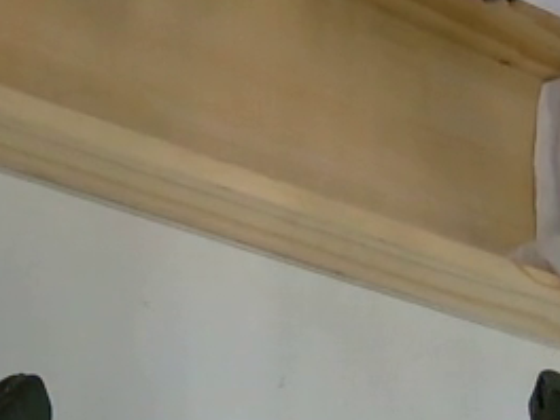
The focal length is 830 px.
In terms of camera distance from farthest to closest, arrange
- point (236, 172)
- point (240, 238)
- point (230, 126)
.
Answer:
1. point (230, 126)
2. point (240, 238)
3. point (236, 172)

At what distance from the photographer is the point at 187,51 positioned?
527 millimetres

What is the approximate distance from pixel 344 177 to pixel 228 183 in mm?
117

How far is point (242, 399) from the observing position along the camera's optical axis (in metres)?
0.431

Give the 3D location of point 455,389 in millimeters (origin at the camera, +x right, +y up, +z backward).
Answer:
(104, -106, -484)

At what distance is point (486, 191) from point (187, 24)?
0.745ft

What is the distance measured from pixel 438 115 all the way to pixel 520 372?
0.615 feet

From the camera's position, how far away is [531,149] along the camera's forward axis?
605 mm

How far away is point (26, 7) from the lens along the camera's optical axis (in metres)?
0.498

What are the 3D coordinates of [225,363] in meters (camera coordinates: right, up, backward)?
(-0.029, -0.082, -0.438)

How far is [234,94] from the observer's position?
52.5 cm

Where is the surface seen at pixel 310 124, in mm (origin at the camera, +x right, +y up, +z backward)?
(20, 54, -537)

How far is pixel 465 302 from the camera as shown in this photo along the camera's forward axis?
0.495m

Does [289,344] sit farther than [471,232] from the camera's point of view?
No

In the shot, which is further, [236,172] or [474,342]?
[474,342]

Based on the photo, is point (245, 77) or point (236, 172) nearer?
point (236, 172)

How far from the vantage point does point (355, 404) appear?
455 mm

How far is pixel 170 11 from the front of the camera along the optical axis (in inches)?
21.20

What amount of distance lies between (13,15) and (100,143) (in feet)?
0.415

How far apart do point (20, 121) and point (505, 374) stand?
31.7cm

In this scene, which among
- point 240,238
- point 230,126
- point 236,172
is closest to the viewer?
point 236,172

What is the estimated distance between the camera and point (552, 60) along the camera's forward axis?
2.068 ft

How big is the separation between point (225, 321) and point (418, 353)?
12.1 cm
